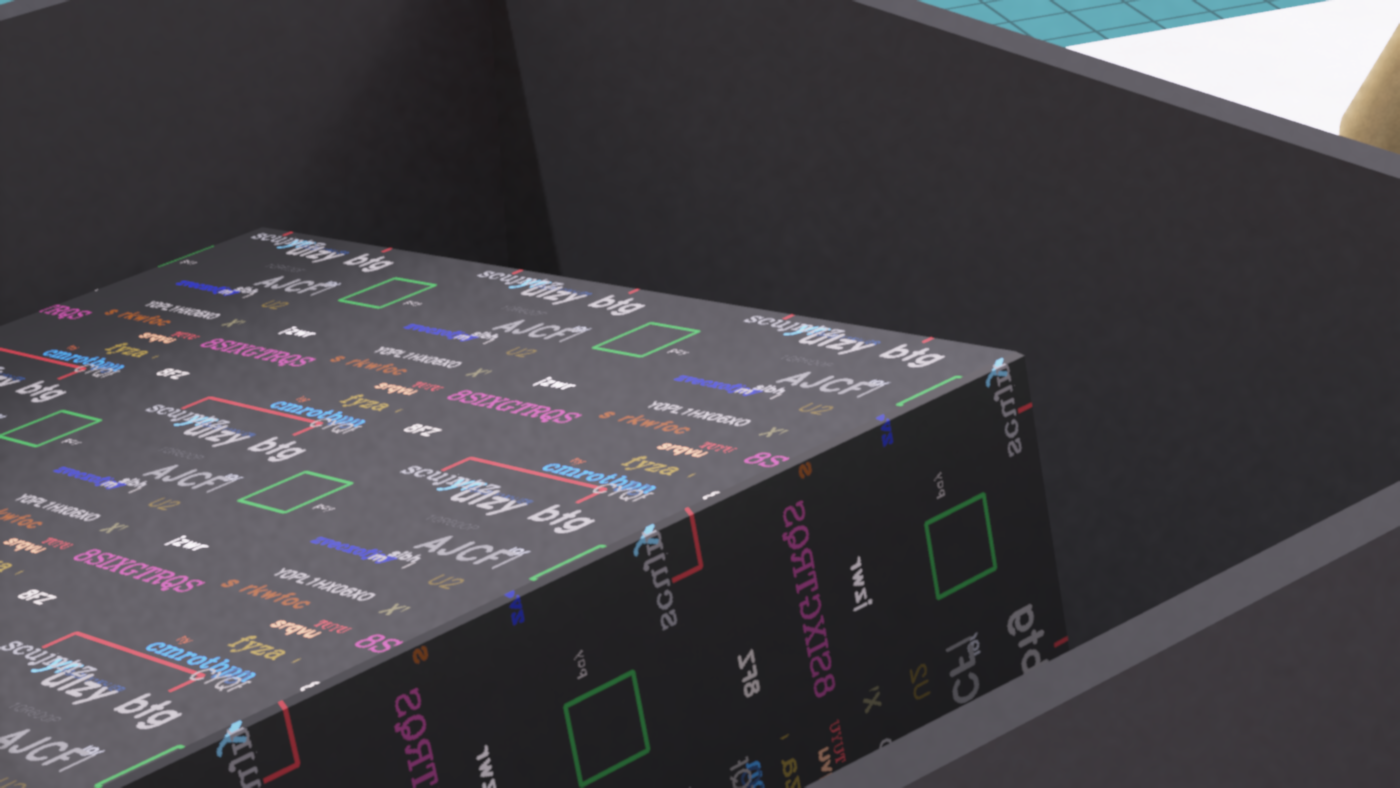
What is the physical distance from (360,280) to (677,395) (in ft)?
0.34

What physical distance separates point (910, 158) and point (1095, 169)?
45mm

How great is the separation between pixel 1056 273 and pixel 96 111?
17.7 cm

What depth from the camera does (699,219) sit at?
674 millimetres

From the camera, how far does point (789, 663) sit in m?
0.48

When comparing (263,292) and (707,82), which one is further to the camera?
(707,82)

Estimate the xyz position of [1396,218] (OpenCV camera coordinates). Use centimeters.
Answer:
(10.5, -2.6, 54.2)

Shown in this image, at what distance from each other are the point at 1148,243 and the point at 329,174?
0.18 m

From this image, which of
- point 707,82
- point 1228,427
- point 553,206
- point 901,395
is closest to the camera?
point 901,395

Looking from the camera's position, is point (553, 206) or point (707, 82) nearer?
point (707, 82)

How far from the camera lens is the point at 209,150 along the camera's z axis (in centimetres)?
66.9

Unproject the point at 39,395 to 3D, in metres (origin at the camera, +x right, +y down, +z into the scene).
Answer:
(-0.105, 0.000, 0.570)

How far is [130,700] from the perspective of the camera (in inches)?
17.29

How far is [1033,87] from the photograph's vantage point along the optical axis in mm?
594

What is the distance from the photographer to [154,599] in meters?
0.47

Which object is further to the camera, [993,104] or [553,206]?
[553,206]

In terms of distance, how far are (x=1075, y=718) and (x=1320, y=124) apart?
0.50m

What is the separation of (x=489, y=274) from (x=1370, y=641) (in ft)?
0.64

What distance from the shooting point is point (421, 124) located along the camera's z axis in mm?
701

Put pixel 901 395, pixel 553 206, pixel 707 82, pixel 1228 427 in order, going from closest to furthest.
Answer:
pixel 901 395 < pixel 1228 427 < pixel 707 82 < pixel 553 206

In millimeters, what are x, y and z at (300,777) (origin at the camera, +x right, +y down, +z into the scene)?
(-48, 46, 433)

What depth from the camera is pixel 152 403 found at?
1.821 ft

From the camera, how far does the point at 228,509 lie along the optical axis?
501mm
